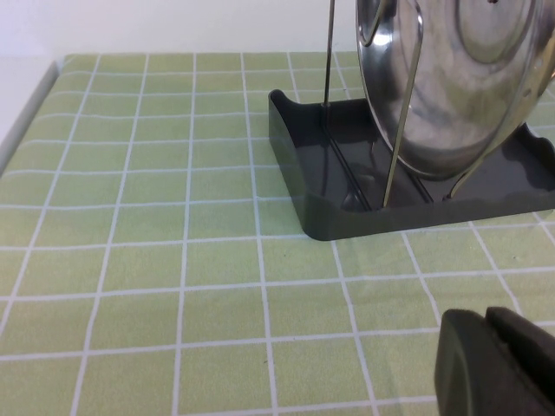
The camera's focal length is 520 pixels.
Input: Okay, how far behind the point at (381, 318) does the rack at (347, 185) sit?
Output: Approx. 3.8 in
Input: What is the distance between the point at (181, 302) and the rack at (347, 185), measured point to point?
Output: Approx. 6.3 in
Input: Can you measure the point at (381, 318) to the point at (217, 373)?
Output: Approx. 3.9 in
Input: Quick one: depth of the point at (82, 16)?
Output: Approx. 21.3 in
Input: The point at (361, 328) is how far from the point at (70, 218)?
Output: Approx. 8.3 in
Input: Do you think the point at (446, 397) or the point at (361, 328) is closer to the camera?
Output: The point at (446, 397)
